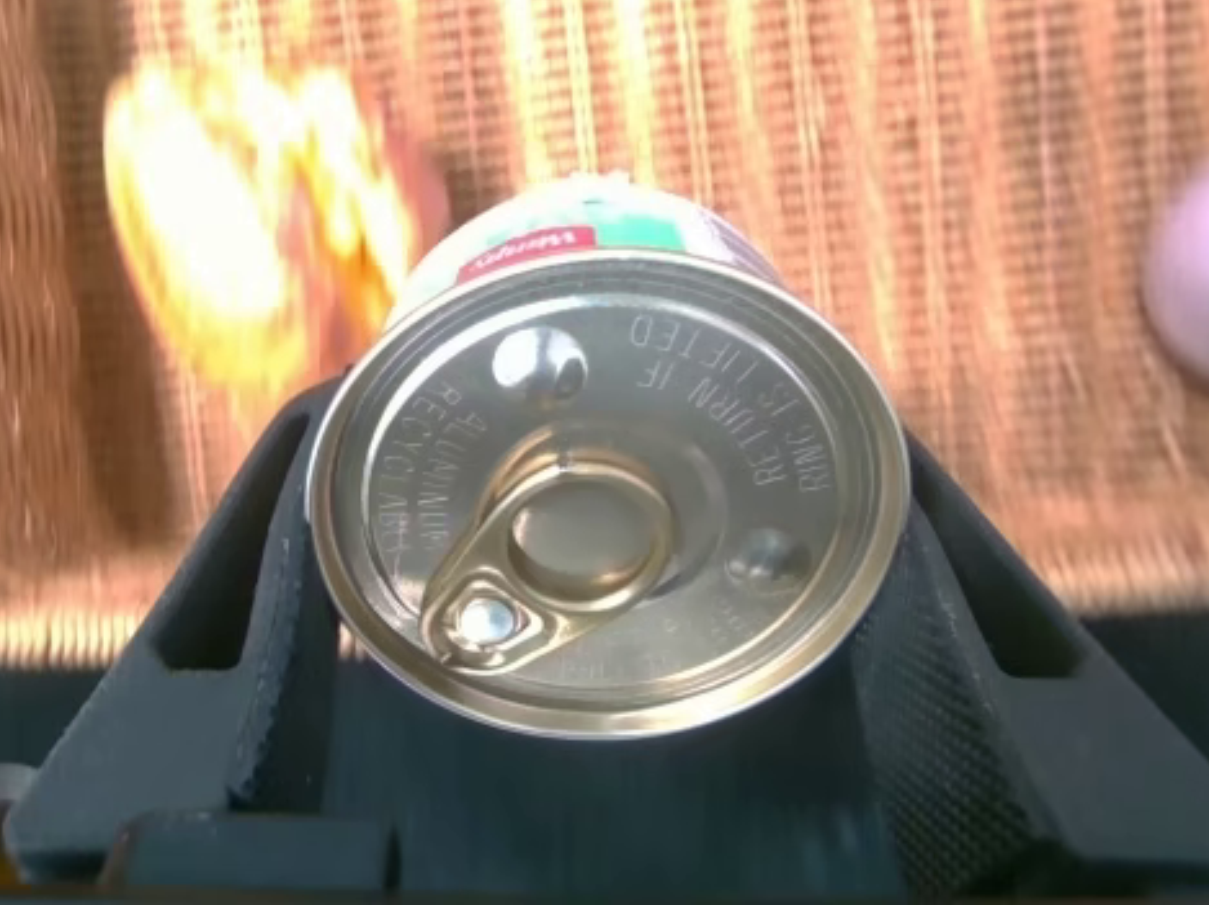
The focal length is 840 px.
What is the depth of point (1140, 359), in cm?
21.3
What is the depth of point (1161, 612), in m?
0.218
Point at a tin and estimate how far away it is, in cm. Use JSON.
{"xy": [609, 467], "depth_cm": 9.5}
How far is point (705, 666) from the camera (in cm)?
10.5
